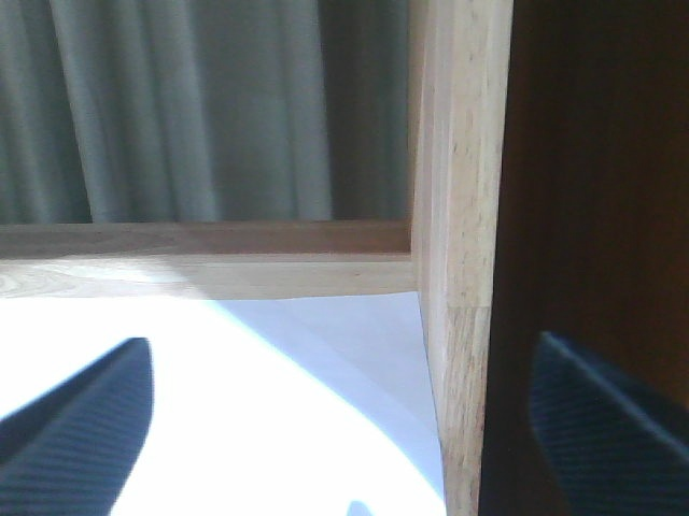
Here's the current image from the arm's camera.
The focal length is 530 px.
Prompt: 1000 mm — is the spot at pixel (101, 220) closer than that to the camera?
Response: yes

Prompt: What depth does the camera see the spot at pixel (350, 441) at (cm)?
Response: Roughly 25.4 cm.

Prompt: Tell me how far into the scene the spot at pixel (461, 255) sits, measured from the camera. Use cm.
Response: About 17.2 cm from the camera.

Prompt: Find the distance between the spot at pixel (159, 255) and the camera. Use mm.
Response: That's 444 mm.

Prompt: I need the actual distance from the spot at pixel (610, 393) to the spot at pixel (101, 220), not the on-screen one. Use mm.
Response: 556 mm

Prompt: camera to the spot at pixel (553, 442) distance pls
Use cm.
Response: Around 11.3 cm.

